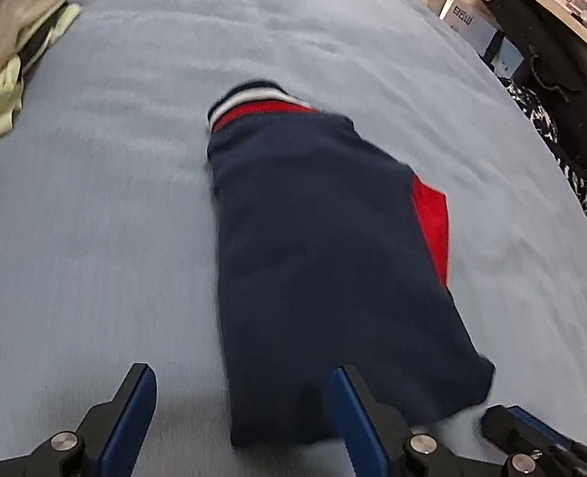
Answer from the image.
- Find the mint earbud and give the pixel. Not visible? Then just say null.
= null
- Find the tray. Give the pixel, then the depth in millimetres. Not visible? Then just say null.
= null
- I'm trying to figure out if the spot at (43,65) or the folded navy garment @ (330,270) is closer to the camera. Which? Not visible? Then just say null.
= folded navy garment @ (330,270)
